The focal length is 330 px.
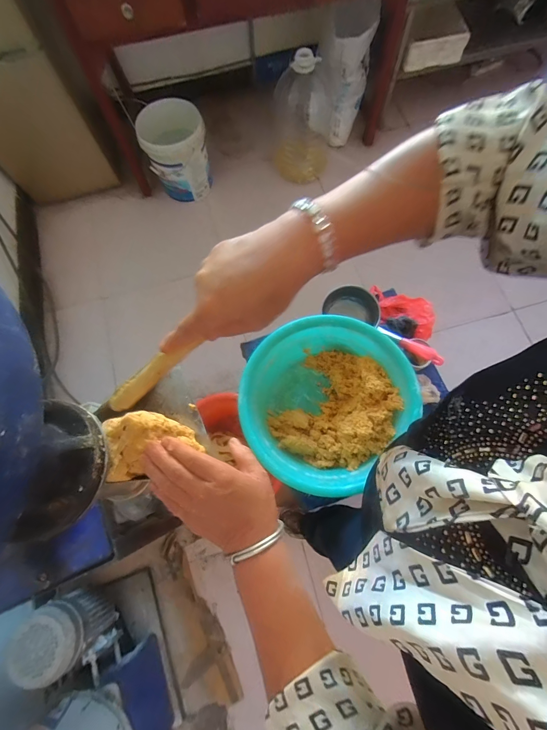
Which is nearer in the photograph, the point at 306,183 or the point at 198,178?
the point at 198,178

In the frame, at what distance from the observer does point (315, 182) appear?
78.99 inches

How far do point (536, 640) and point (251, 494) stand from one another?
0.240 metres

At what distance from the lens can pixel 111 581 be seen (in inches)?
48.30

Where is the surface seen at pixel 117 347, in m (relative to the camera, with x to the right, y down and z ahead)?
(-0.786, -0.088, 1.638)

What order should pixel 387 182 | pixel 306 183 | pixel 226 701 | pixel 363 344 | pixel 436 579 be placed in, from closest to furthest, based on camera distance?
pixel 436 579 → pixel 387 182 → pixel 363 344 → pixel 226 701 → pixel 306 183

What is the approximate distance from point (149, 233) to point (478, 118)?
1.932m

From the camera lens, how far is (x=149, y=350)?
62.67 inches

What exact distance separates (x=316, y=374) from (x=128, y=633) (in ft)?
3.874

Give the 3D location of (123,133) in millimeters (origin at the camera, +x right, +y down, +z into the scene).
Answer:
(-789, -1219, 1712)

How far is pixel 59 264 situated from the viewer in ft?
6.080

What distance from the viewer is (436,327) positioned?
4.770ft

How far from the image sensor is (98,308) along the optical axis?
173.3 cm

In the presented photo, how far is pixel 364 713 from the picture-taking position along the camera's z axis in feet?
0.858

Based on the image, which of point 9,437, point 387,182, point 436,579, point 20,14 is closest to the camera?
point 9,437

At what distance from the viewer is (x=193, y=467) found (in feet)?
1.115

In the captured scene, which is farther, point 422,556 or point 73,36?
point 73,36

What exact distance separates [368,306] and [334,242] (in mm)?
815

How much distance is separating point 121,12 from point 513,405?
1.799 metres

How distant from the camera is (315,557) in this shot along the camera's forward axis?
1.230 m

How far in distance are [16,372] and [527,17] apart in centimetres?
265.0

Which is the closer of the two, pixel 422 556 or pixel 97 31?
pixel 422 556

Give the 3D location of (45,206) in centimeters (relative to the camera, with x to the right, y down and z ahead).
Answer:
(-142.0, -98.5, 202.6)
